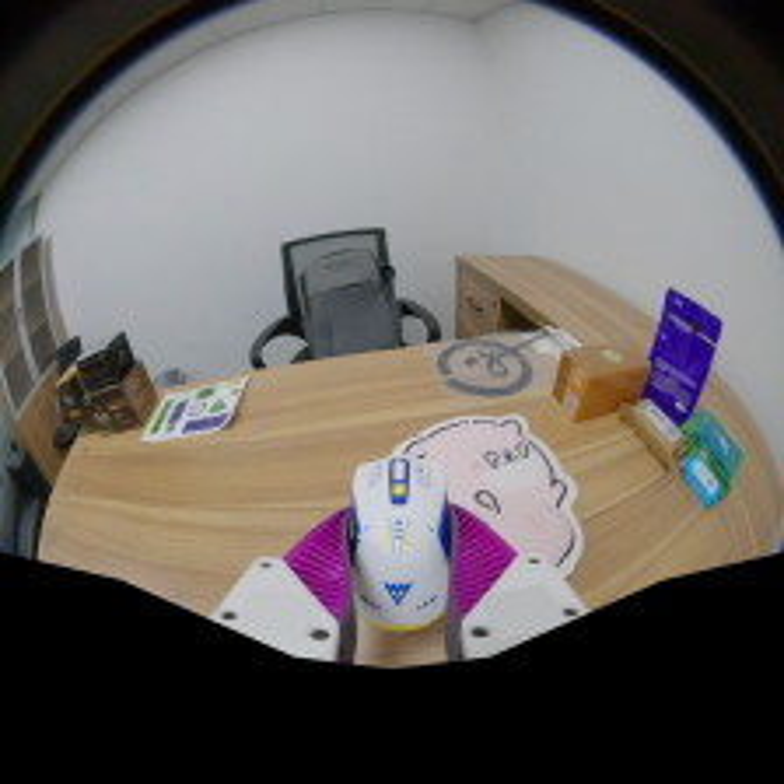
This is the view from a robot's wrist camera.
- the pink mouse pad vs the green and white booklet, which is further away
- The green and white booklet.
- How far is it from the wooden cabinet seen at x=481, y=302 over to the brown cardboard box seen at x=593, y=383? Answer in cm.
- 79 centimeters.
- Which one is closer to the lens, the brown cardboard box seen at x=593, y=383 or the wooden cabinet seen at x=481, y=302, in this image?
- The brown cardboard box.
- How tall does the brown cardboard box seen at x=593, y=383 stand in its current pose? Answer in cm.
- 8 centimeters.
